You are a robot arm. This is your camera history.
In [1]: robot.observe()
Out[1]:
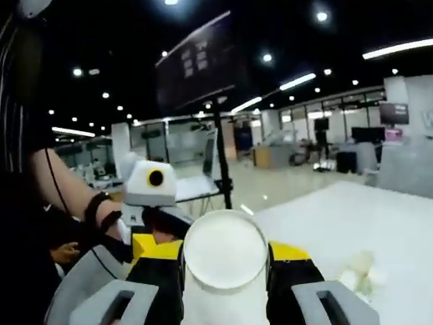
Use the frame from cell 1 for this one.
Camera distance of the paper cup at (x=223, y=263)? It's 0.09 metres away.
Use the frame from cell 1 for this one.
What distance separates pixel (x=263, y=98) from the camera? Roughly 5.54 metres from the viewpoint.
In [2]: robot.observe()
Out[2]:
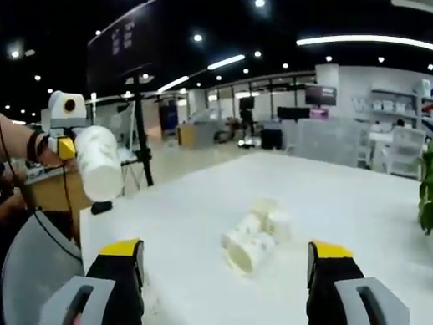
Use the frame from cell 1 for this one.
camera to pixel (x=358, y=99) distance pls It's 3.99 metres away.
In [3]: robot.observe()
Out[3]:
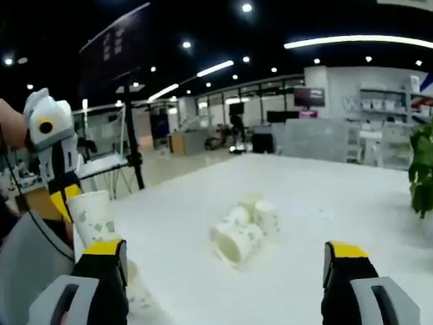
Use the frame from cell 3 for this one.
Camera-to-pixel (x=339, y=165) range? It's 0.79 metres away.
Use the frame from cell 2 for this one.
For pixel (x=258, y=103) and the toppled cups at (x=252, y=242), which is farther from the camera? Pixel (x=258, y=103) sits farther back.
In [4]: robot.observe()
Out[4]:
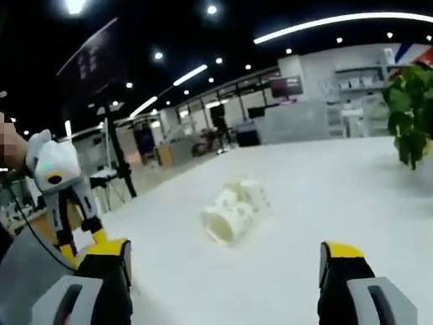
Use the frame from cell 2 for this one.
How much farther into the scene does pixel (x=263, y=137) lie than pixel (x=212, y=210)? It's 4.15 metres farther away.
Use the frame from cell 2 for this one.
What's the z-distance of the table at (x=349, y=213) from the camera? It's 0.42 metres away.
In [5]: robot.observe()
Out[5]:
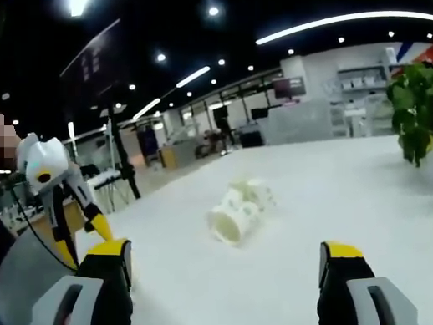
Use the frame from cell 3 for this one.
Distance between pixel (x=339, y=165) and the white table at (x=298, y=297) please approx 0.83 metres
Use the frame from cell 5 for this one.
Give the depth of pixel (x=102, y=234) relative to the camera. The depth is 0.20 metres.
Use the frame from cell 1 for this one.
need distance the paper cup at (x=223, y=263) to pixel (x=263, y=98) I get 6.09 metres.
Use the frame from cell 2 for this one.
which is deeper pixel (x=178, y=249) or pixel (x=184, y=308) Pixel (x=178, y=249).
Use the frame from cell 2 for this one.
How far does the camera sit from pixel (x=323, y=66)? Somewhere near 3.85 metres.
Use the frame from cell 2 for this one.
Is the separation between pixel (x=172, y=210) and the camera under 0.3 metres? No.
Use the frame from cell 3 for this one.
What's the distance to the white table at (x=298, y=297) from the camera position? The camera is 0.20 metres from the white table at (x=298, y=297).
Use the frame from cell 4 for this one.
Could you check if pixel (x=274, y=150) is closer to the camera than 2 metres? Yes.
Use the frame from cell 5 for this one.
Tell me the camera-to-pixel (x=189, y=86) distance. Estimated at 5.52 metres.
